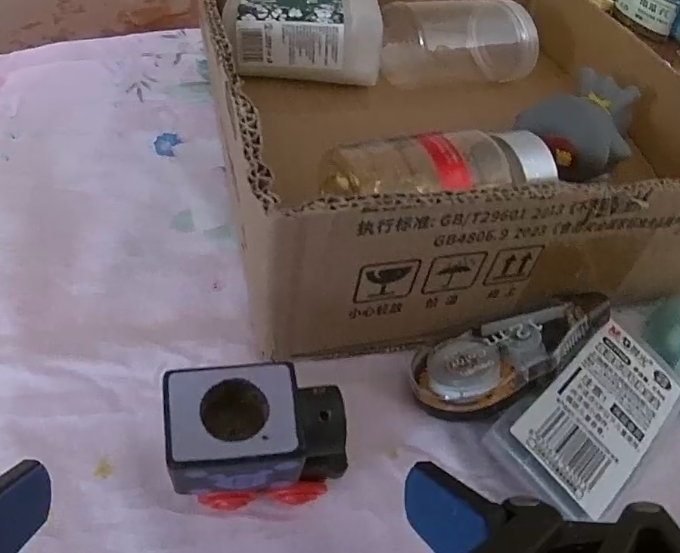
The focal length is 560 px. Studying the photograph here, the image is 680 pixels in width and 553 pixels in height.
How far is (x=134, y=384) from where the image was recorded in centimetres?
18.3

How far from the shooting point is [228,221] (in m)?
0.240

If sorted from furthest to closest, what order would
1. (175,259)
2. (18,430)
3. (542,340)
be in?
1. (175,259)
2. (542,340)
3. (18,430)

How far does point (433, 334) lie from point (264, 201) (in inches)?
3.69

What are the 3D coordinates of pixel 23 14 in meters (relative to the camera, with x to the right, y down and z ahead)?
(-0.242, -0.223, 0.371)

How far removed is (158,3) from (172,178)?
22.4cm

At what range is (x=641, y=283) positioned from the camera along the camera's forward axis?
0.733 feet

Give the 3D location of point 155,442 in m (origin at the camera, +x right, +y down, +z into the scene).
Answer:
(-0.060, 0.054, 0.172)

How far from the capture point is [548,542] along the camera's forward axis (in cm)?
8.3

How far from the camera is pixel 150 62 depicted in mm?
318

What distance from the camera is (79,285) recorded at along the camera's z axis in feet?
0.673

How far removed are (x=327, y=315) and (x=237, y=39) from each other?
0.165 meters

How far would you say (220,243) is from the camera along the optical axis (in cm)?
23.2

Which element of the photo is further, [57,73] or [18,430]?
[57,73]

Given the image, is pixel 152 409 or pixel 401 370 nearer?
pixel 152 409

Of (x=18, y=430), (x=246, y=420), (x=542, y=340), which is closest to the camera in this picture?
(x=246, y=420)

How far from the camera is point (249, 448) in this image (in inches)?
5.17

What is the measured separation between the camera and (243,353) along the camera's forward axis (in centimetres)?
19.8

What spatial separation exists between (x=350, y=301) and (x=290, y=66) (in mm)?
157

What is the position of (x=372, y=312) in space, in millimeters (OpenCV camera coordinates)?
(11, 12, 186)

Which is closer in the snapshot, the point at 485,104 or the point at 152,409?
the point at 152,409

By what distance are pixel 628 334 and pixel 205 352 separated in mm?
168

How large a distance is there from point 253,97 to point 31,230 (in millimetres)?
130
